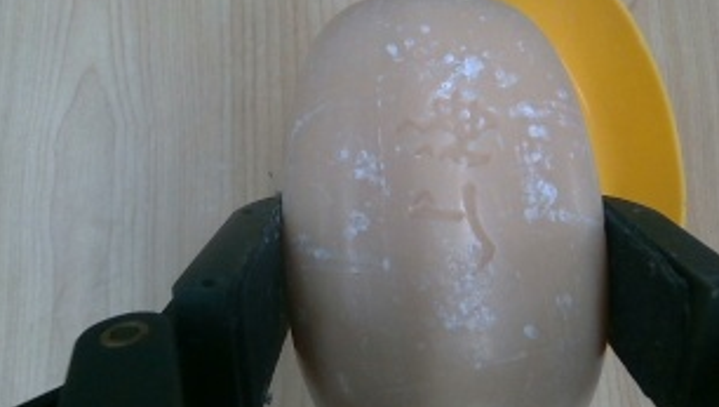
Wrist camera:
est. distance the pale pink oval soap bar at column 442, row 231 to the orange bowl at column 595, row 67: 118 millimetres
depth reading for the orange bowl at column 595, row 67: 158 millimetres
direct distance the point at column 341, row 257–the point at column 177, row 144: 148 millimetres
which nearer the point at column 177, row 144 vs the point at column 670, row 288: the point at column 670, row 288
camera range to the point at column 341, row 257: 75 millimetres
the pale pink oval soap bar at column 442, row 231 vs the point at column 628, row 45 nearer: the pale pink oval soap bar at column 442, row 231
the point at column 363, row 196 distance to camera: 74 millimetres
